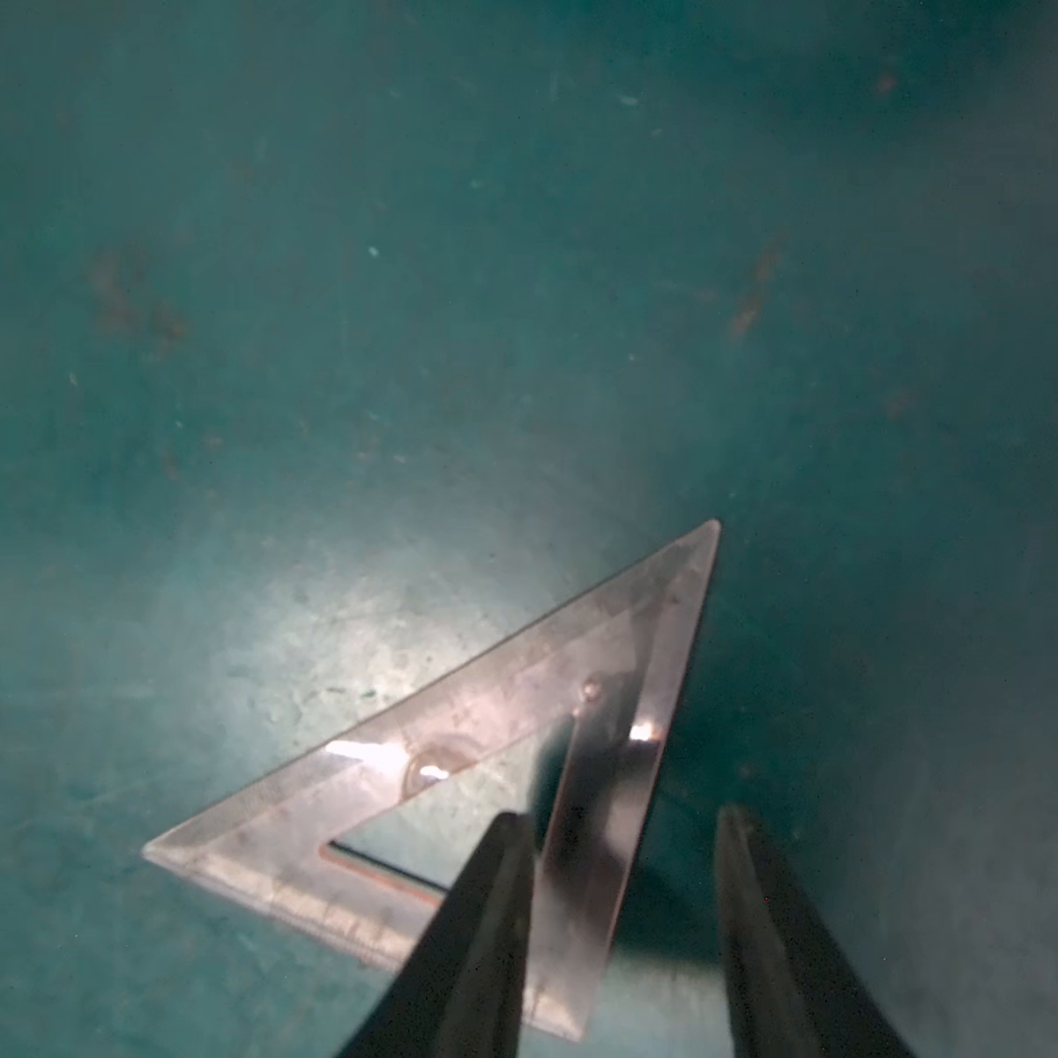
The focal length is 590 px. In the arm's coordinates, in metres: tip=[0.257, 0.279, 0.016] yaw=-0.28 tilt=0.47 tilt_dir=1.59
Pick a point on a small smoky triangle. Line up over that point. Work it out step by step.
Small smoky triangle: pixel (535, 677)
Spot straight below the gripper: (614, 827)
Gap right in the image ~ -0.014 m
Gap up in the image ~ 0.024 m
Image right, in the arm's axes = (cos(yaw), sin(yaw)) = (cos(-0.28), sin(-0.28)) = (0.961, -0.276)
Image up, in the arm's axes = (-sin(yaw), cos(yaw)) = (0.276, 0.961)
Move = gap right * image right + gap up * image up = -0.014 * (0.961, -0.276) + 0.024 * (0.276, 0.961) = (-0.007, 0.027) m
Goal = tip + move = (0.257, 0.279) + (-0.007, 0.027) = (0.250, 0.306) m
Distance to move = sqrt((-0.007)**2 + 0.027**2) = 0.028 m
Lined up before the move (within 0.02 m)? 0.028 >= 0.02, so no
